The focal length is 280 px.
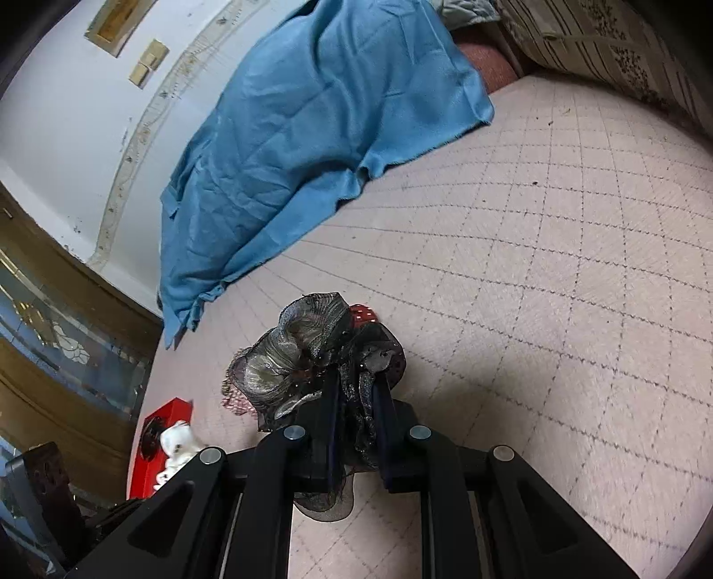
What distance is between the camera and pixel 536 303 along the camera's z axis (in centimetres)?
13.9

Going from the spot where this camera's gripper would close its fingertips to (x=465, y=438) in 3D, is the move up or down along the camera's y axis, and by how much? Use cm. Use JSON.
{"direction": "down", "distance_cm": 3.6}

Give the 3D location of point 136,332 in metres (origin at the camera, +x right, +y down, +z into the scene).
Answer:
(-1.114, 0.131, 1.089)

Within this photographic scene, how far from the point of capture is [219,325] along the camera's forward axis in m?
0.50

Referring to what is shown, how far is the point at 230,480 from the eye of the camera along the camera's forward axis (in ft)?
0.20

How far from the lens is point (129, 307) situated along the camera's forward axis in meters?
1.08

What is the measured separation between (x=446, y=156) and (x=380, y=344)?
28.4 cm

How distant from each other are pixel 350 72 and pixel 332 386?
449 mm

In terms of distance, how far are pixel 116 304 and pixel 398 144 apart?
1471 millimetres

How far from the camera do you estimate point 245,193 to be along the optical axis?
1.507 feet

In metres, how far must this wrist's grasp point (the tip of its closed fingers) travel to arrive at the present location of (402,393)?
0.06

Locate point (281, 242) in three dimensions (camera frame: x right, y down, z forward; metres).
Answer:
(-0.130, -0.120, 0.486)

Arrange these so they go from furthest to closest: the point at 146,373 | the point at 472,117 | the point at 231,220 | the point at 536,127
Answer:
the point at 146,373, the point at 231,220, the point at 472,117, the point at 536,127

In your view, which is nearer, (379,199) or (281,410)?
(281,410)

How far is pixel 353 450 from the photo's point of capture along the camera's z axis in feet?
0.32

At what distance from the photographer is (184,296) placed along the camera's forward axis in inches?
25.64

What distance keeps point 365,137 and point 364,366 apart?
42.2cm

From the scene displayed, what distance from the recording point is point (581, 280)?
122 mm

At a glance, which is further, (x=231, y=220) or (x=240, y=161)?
(x=231, y=220)

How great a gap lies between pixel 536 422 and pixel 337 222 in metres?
0.35

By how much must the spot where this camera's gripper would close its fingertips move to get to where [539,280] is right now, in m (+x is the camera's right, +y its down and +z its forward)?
(0.118, -0.053, 0.014)

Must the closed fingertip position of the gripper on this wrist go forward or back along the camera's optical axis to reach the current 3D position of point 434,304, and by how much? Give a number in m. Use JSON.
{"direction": "forward", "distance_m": 0.067}

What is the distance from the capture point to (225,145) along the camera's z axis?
40.7 centimetres

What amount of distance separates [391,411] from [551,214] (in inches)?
7.30

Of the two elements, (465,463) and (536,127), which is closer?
(465,463)

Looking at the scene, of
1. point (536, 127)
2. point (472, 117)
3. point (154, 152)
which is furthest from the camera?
point (154, 152)

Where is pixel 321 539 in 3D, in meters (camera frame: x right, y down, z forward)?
(-0.022, 0.165, 0.140)
